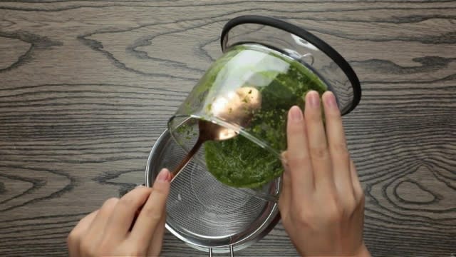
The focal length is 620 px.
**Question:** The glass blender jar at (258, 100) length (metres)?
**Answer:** 0.158

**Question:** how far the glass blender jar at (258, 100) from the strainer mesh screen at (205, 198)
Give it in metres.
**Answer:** 0.181

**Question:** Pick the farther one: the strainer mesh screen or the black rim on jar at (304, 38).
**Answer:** strainer mesh screen

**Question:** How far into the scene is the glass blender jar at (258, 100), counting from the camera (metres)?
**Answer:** 0.488

